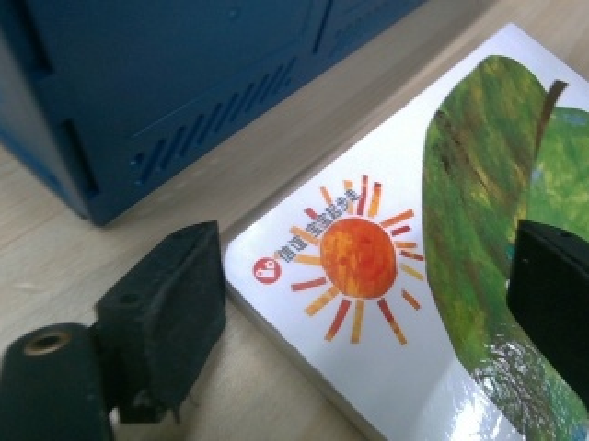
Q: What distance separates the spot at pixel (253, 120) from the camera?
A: 14 cm
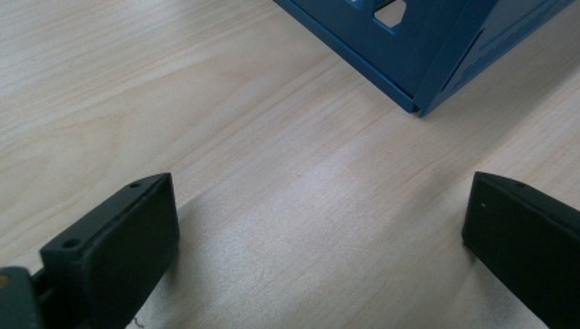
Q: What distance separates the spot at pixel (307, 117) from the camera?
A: 12 cm
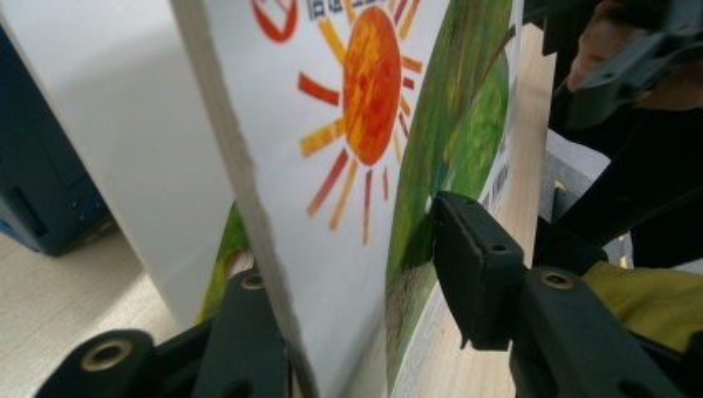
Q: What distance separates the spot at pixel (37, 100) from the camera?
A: 8 cm
